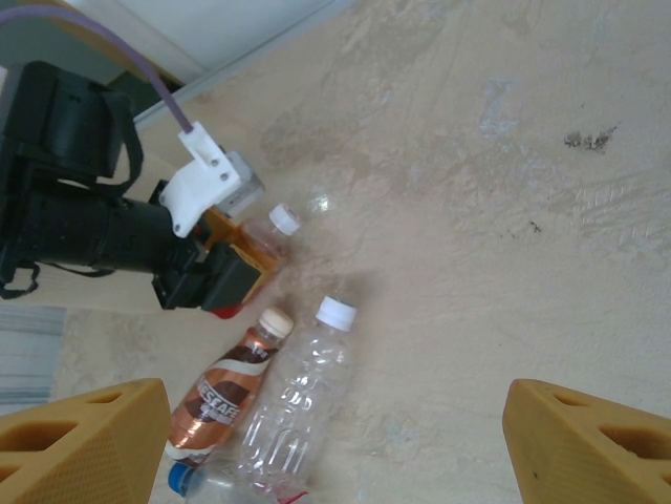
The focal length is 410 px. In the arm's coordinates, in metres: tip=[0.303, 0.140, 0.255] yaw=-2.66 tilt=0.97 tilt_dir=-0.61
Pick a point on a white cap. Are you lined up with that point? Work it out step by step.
White cap: pixel (337, 314)
Where the gripper would land if lowered vertically: (534, 403)
Error right in the picture ~ -0.133 m
Error up in the picture ~ 0.068 m
Picture right, in the arm's axes = (cos(yaw), sin(yaw)) = (cos(-2.66), sin(-2.66)) = (-0.886, -0.463)
Picture up, in the arm's axes = (-sin(yaw), cos(yaw)) = (0.463, -0.886)
Move = error right * picture right + error up * picture up = -0.133 * (-0.886, -0.463) + 0.068 * (0.463, -0.886) = (0.149, 0.001) m
New position = tip + move = (0.303, 0.140) + (0.149, 0.001) = (0.452, 0.141) m
Length of the move = sqrt(0.149**2 + 0.001**2) = 0.149 m
Lined up (within 0.02 m)? 0.149 >= 0.02, so no
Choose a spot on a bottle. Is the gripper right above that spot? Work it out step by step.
Bottle: pixel (206, 417)
Where the gripper would land if lowered vertically: (534, 403)
Error right in the picture ~ -0.273 m
Error up in the picture ~ -0.014 m
Picture right, in the arm's axes = (cos(yaw), sin(yaw)) = (cos(-2.66), sin(-2.66)) = (-0.886, -0.463)
Picture up, in the arm's axes = (-sin(yaw), cos(yaw)) = (0.463, -0.886)
Move = error right * picture right + error up * picture up = -0.273 * (-0.886, -0.463) + (-0.014) * (0.463, -0.886) = (0.235, 0.139) m
New position = tip + move = (0.303, 0.140) + (0.235, 0.139) = (0.538, 0.279) m
Length of the move = sqrt(0.235**2 + 0.139**2) = 0.273 m
Lined up (within 0.02 m)? 0.273 >= 0.02, so no
